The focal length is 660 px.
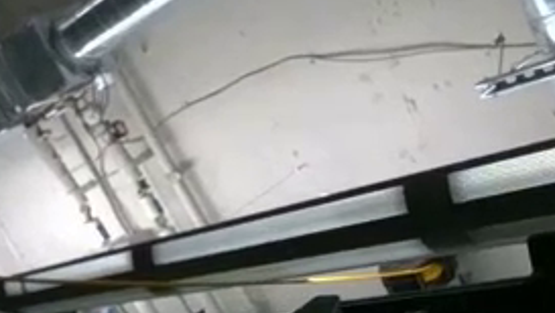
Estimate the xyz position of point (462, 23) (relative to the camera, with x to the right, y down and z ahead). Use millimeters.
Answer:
(153, -111, 537)

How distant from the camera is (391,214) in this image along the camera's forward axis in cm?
49.6

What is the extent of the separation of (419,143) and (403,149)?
0.02 m

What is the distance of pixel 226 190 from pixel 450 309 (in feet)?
1.20

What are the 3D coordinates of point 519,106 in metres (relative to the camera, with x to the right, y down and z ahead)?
(0.205, -0.043, 0.537)

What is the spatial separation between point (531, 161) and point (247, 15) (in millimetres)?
301

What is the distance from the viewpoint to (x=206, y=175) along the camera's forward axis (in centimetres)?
70.8

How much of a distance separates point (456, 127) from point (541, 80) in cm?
10.6

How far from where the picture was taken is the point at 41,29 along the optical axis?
25.40 inches

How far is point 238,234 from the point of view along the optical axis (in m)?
0.53

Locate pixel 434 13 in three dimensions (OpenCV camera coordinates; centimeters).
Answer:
(13.1, -12.0, 54.7)

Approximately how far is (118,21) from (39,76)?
86 millimetres

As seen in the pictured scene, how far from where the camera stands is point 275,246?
0.51 m

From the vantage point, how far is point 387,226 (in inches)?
19.47

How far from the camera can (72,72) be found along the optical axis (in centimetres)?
64.6

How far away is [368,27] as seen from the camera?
57.9 cm

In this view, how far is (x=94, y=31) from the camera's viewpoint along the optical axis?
0.65 m

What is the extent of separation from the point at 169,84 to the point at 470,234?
35.0cm
